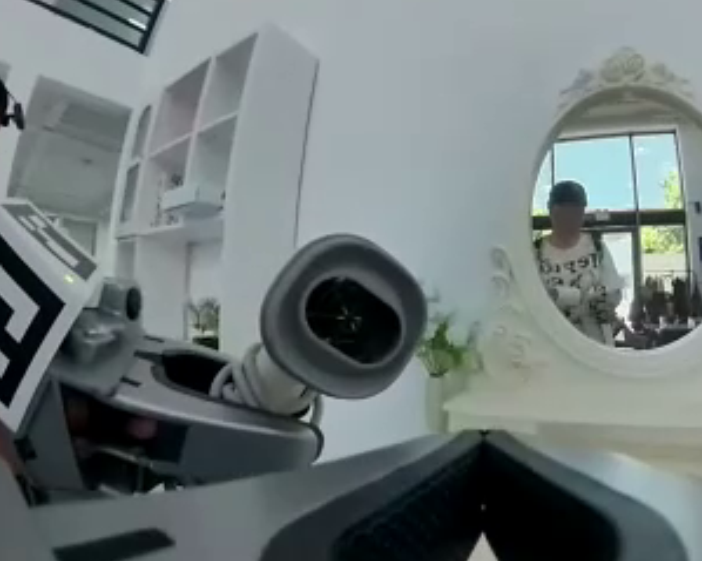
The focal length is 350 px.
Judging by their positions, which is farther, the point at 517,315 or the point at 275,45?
the point at 275,45

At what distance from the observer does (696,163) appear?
460 mm

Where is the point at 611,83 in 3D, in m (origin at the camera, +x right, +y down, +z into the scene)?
(0.514, -0.421, 0.533)

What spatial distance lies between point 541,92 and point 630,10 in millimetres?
322

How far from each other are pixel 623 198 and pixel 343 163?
2.544 feet

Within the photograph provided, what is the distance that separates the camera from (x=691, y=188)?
47.0cm

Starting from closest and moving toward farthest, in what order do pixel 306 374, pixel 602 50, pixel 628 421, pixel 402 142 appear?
pixel 306 374
pixel 628 421
pixel 602 50
pixel 402 142

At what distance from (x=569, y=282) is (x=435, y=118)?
0.536 m

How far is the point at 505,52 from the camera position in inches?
28.31

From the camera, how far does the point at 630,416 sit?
0.479 m

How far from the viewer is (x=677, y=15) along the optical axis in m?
0.444

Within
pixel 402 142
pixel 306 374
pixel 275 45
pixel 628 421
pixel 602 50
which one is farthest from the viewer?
pixel 275 45

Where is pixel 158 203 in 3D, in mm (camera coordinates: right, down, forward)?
(-815, -302, 1495)

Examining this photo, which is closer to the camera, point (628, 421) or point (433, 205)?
point (628, 421)

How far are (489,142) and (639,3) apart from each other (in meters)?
0.528

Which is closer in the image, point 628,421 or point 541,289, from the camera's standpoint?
point 628,421

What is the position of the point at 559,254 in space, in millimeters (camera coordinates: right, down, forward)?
(426, -50, 645)

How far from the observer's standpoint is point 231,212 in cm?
101.9

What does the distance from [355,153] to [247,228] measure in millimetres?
375

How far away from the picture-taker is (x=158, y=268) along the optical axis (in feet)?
5.012

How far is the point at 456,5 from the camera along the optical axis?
81.9cm

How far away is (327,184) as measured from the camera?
1092mm

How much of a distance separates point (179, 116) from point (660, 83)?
174.9 cm
